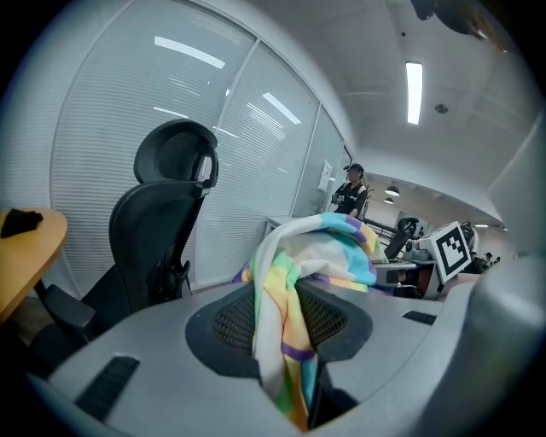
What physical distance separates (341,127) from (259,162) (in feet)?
6.37

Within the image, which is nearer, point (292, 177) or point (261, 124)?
point (261, 124)

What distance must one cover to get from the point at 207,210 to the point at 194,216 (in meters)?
0.41

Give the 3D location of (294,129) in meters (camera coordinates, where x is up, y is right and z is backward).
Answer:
(0.958, 0.220, -1.218)

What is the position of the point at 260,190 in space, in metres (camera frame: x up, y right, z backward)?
(0.258, -0.128, -1.190)

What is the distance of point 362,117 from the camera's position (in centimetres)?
241.8

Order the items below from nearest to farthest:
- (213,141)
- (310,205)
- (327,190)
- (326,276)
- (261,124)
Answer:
(326,276)
(213,141)
(261,124)
(310,205)
(327,190)

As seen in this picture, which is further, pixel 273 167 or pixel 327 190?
pixel 327 190

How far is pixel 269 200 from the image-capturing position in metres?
1.31

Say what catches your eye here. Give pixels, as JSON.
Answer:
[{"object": "chair", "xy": [159, 222]}, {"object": "clothing", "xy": [285, 341]}]

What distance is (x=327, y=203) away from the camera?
7.778ft

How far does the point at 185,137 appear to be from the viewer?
0.752 ft

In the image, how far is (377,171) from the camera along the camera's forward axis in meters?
2.55

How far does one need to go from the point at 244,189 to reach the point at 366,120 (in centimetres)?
377.2

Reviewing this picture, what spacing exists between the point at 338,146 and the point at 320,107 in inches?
34.73

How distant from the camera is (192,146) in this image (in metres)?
0.27

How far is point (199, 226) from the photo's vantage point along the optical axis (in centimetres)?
88.7

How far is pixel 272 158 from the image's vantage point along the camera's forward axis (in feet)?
3.80
